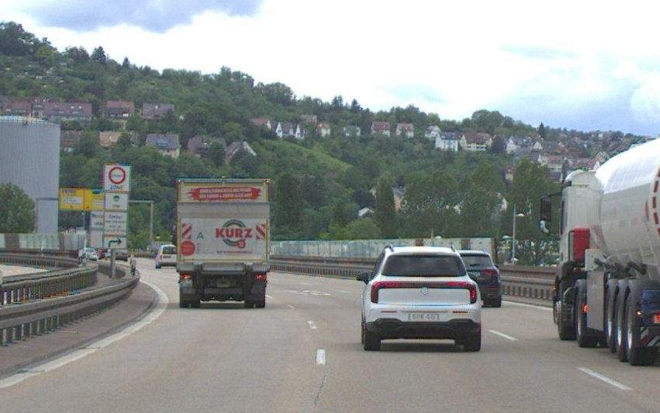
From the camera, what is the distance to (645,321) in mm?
38485

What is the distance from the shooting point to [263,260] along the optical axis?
72289 mm

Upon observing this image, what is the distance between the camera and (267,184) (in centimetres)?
7240

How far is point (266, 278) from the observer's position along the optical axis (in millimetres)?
73286

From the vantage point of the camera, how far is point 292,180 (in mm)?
72215

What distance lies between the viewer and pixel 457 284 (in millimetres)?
41273

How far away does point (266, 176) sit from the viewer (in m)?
72.5

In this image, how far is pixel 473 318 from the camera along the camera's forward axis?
135 feet

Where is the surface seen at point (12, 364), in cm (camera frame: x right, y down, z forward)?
(-401, 199, 3387)

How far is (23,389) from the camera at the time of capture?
29406mm

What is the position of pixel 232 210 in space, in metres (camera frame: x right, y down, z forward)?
(-2.62, 0.11, 72.33)
